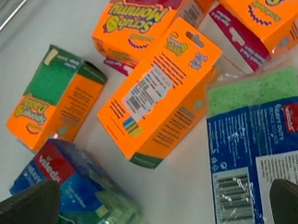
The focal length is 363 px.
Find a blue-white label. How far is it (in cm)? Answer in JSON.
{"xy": [263, 148], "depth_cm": 25.6}
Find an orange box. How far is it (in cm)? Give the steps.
Location: (157, 88)
Edge pixels: (120, 150), (211, 40)
Span in the image = sqrt((211 - 120)^2 + (150 - 40)^2) = 143 px
Actual span: about 13.1 cm
Distance = focal length * actual span / span in the image = 363 * 13.1 / 143 = 33.3 cm
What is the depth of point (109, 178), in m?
0.386
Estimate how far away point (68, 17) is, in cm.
53.0
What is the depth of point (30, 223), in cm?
12.1
